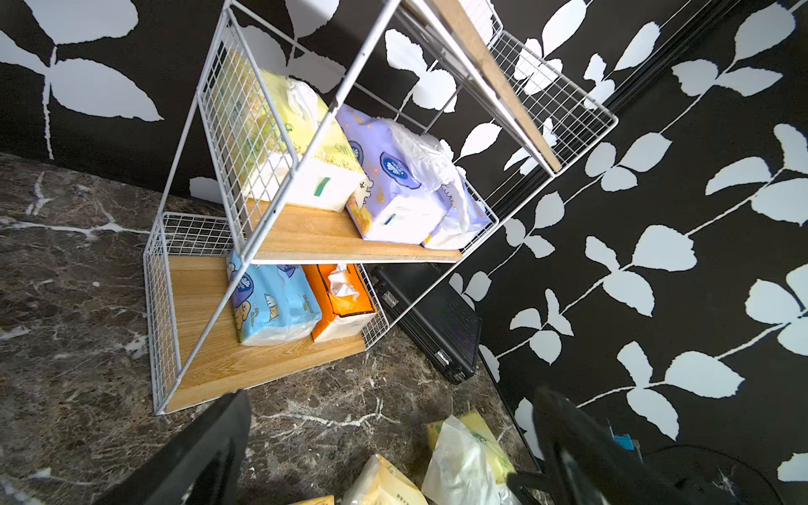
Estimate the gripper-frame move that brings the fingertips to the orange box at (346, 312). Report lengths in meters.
0.077 m to the left, 0.197 m down and 0.285 m forward.

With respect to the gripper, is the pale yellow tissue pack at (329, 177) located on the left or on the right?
Left.

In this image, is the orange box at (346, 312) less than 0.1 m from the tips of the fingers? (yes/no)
No.

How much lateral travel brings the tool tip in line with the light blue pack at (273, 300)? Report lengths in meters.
0.169 m to the left.

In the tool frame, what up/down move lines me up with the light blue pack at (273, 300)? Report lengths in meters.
0.152 m down.

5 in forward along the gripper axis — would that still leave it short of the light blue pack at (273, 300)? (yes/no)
Yes.

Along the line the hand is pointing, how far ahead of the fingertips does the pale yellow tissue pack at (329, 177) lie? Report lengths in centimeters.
Approx. 16.8 cm.

